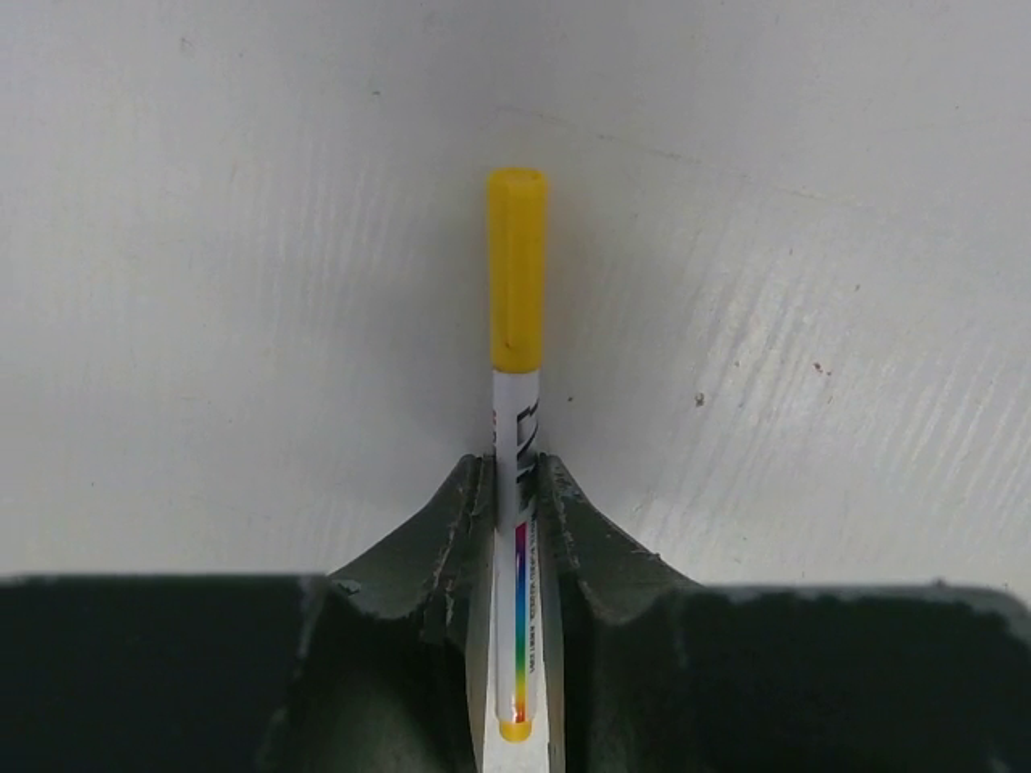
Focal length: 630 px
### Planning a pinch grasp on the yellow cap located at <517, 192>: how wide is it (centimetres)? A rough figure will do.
Roughly 1 centimetre

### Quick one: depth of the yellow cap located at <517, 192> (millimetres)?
Roughly 127 millimetres

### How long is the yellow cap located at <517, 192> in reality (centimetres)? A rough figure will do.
Roughly 4 centimetres

